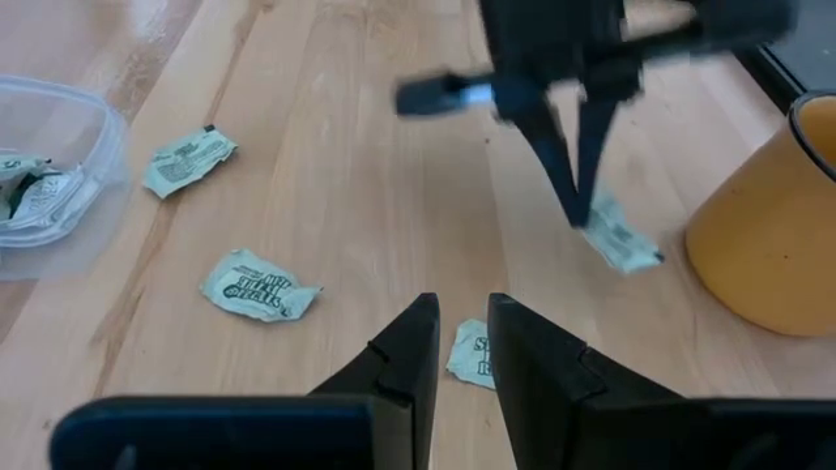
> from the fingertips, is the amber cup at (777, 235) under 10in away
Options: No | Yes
Yes
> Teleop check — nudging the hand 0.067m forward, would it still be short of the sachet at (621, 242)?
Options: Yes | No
Yes
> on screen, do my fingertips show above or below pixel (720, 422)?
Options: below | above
above
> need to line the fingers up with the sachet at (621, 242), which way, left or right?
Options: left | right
right
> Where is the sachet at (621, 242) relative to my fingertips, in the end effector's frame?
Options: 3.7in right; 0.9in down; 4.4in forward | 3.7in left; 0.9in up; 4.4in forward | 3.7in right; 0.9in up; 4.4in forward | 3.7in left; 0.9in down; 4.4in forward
3.7in right; 0.9in down; 4.4in forward
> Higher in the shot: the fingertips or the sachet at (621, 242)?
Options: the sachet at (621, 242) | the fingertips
the sachet at (621, 242)
